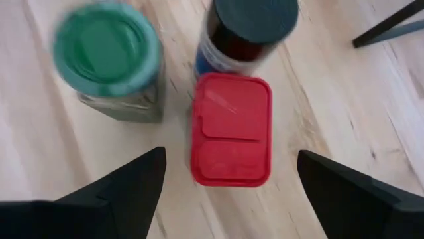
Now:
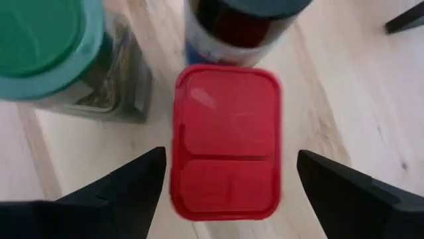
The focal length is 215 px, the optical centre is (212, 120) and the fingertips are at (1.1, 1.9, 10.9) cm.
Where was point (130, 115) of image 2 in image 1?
[156, 113]
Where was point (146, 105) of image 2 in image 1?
[163, 108]
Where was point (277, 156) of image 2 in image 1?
[268, 140]
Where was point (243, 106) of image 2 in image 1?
[244, 103]
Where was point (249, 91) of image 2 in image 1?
[249, 93]
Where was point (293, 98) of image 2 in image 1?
[281, 101]
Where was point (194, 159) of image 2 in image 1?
[209, 141]
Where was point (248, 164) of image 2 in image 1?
[248, 145]
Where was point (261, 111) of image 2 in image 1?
[258, 107]
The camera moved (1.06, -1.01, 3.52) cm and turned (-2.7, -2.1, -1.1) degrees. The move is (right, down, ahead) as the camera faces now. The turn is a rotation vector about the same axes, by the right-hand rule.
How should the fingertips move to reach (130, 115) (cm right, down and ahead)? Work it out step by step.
Match in image 1: (156, 113)
Lens distortion: small
Without the rotation = (156, 113) rotated by (2.7, 2.1, 1.1) degrees = (164, 102)
Shift in x = 164 - 130 = 34 px
Pixels from centre = 164 - 212 = -48 px
Depth = (focal length × move right - pixels from centre × move ahead) / shift = (215 × 1.06 - (-48) × 3.52) / 34 = (227.9 - (-168.96)) / 34 = 396.86 / 34 = 11.7 cm
Right of the camera = (x - centre x) × depth / focal length = (130 - 212) × 11.7 / 215 = -4.5 cm
Down from the camera = (y - centre y) × depth / focal length = (115 - 120) × 11.7 / 215 = -0.3 cm
Offset = (right, down, depth) - fingertips = (-4.5, -0.3, 11.7) - (1.1, 1.9, 10.9) = (-5.6, -2.2, 0.8) cm
If I closed now, would that point be between the fingertips? no
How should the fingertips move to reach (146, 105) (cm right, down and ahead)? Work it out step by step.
Match in image 1: (163, 108)
Lens distortion: small
Without the rotation = (163, 108) rotated by (2.7, 2.1, 1.1) degrees = (171, 97)
Shift in x = 171 - 146 = 25 px
Pixels from centre = 171 - 212 = -41 px
Depth = (focal length × move right - pixels from centre × move ahead) / shift = (215 × 1.06 - (-41) × 3.52) / 25 = (227.9 - (-144.32)) / 25 = 372.22 / 25 = 14.9 cm
Right of the camera = (x - centre x) × depth / focal length = (146 - 212) × 14.9 / 215 = -4.6 cm
Down from the camera = (y - centre y) × depth / focal length = (105 - 120) × 14.9 / 215 = -1.0 cm
Offset = (right, down, depth) - fingertips = (-4.6, -1.0, 14.9) - (1.1, 1.9, 10.9) = (-5.7, -2.9, 4.0) cm
If I closed now, would that point be between the fingertips? no
